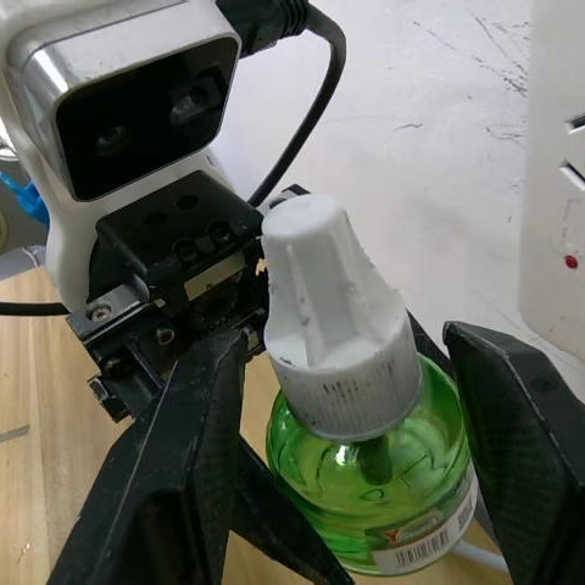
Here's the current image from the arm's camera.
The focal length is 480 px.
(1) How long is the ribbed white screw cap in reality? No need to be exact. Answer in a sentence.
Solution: It comes to about 5 centimetres.
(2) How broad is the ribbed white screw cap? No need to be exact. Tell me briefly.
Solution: Around 3 centimetres across.
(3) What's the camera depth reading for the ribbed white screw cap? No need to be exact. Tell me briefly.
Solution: 9 centimetres from the camera.
